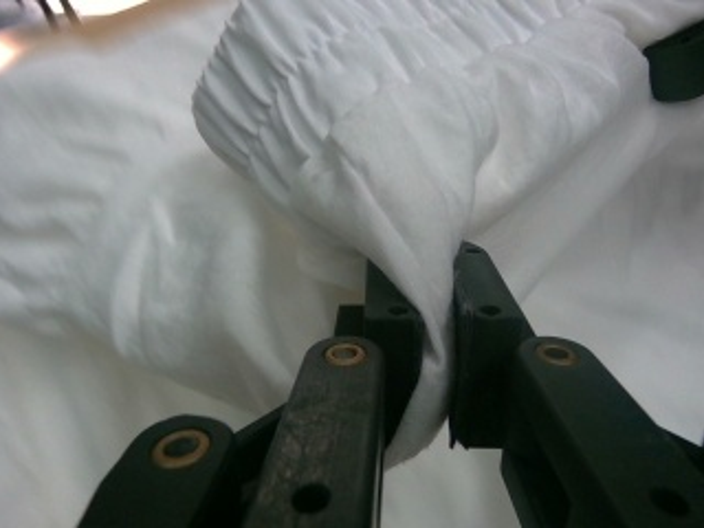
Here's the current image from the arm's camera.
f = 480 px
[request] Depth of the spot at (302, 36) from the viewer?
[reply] 123 mm
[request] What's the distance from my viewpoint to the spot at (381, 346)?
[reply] 79 mm
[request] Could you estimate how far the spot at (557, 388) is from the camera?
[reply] 63 mm
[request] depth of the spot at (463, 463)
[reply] 190 mm
